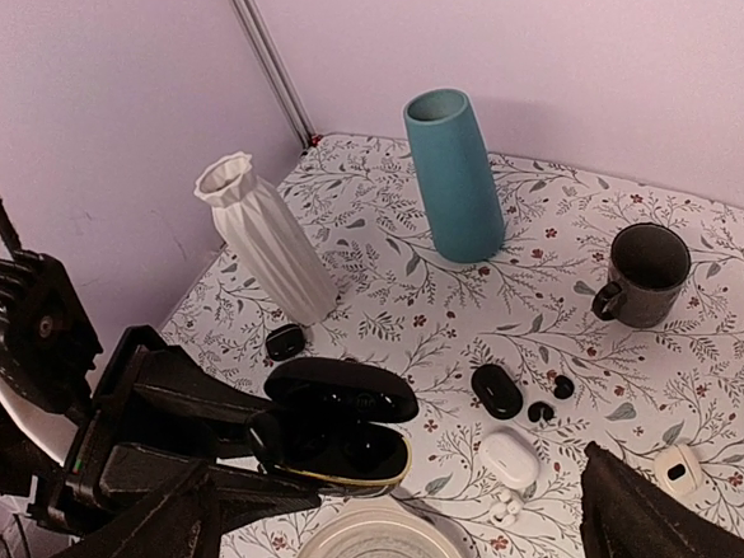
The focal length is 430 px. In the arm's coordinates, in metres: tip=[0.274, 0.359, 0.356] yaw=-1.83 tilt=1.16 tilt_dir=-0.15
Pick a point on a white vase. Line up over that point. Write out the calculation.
White vase: pixel (254, 220)
Spot straight below the gripper: (495, 544)
Gap right in the picture ≈ -0.186 m
Gap up in the picture ≈ 0.294 m
Picture right, in the arm's axes = (cos(yaw), sin(yaw)) = (cos(-1.83), sin(-1.83)) = (-0.256, -0.967)
Picture up, in the arm's axes = (-sin(yaw), cos(yaw)) = (0.967, -0.256)
Move = gap right * picture right + gap up * picture up = -0.186 * (-0.256, -0.967) + 0.294 * (0.967, -0.256) = (0.332, 0.105) m
Target = tip + move = (0.274, 0.359) + (0.332, 0.105) = (0.606, 0.464) m
Length of the move = sqrt(0.332^2 + 0.105^2) = 0.348 m
Lined up before the move (within 0.02 m)? 0.348 >= 0.02, so no
